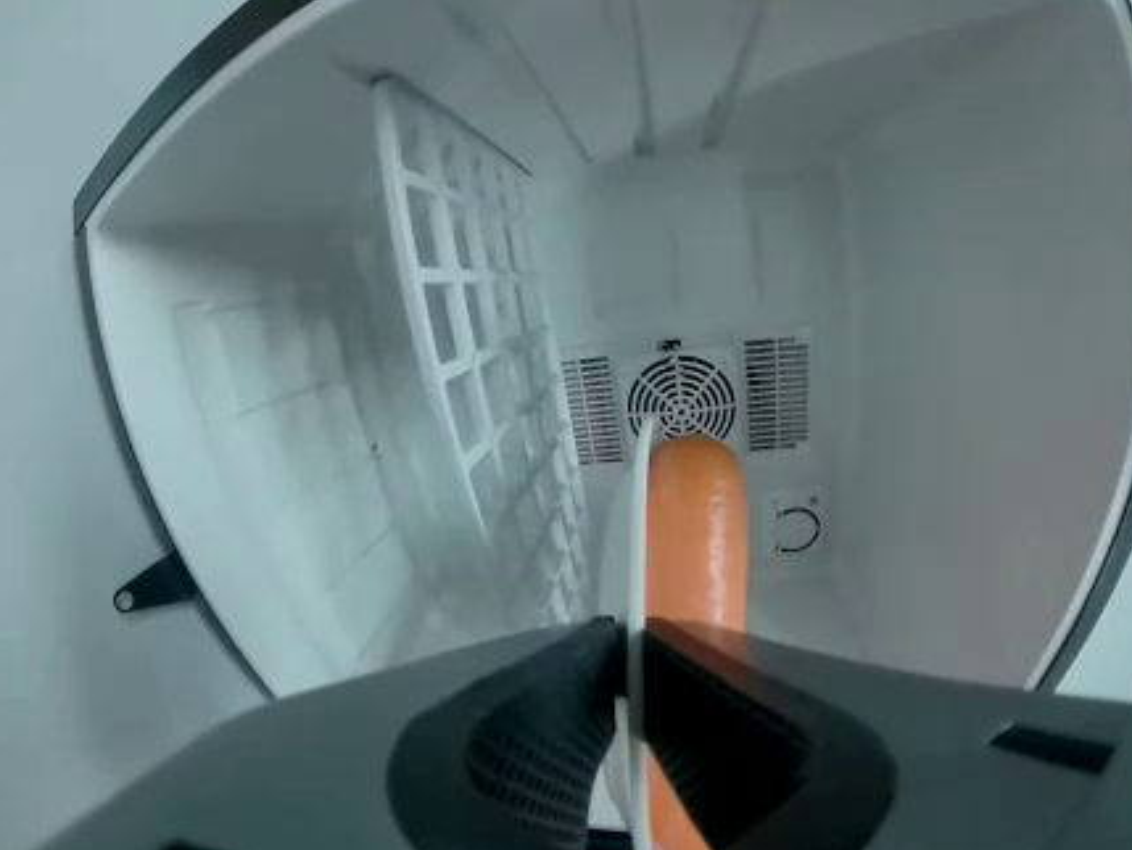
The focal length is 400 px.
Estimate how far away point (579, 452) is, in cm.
32.4
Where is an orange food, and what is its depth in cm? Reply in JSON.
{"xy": [695, 526], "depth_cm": 12.9}
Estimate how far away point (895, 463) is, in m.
0.237
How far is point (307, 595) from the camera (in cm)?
21.2
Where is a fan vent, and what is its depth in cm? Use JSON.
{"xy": [690, 392], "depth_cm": 29.7}
